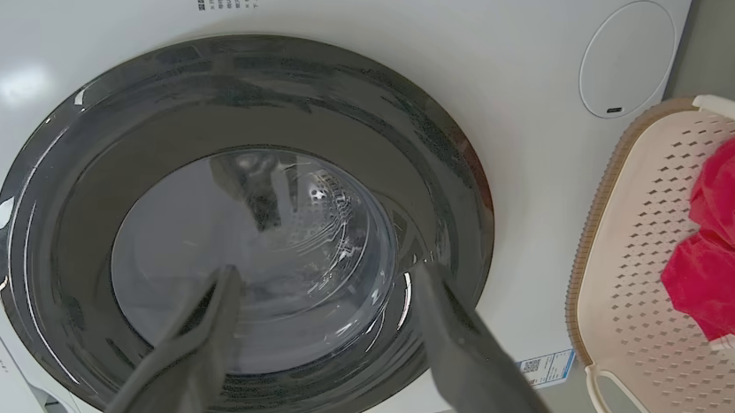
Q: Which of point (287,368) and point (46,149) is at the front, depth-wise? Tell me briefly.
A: Point (46,149) is nearer.
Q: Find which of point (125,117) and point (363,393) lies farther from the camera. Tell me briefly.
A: It would be point (363,393).
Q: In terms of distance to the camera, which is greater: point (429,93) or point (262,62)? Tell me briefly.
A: It's point (429,93).
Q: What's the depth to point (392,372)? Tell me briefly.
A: Its depth is about 59.4 centimeters.
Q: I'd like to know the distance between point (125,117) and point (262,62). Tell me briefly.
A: Roughly 12.8 centimeters in a straight line.
